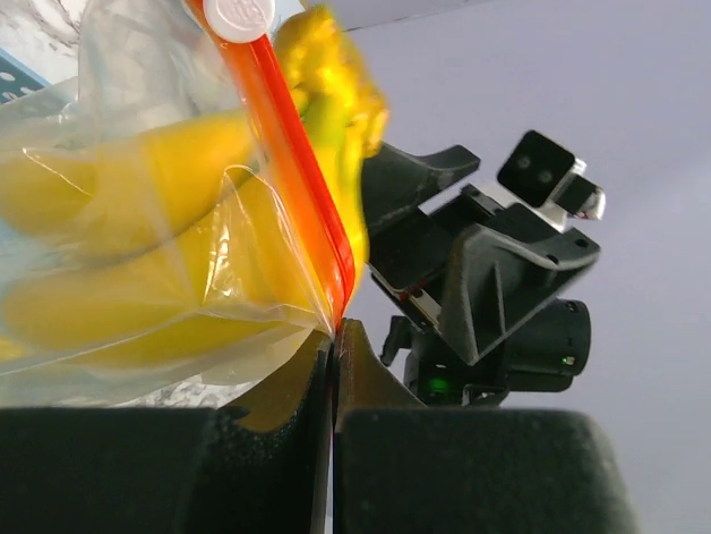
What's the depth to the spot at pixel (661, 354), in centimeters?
71.0 centimeters or so.
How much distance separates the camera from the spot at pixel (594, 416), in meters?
I'd estimate 0.749 meters.
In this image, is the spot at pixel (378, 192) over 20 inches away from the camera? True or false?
False.
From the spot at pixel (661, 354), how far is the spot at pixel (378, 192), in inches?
About 27.8 inches, straight-line.
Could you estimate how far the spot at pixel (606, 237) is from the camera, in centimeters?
72.2 centimeters from the camera.
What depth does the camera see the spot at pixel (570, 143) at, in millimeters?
Approximately 729 millimeters.
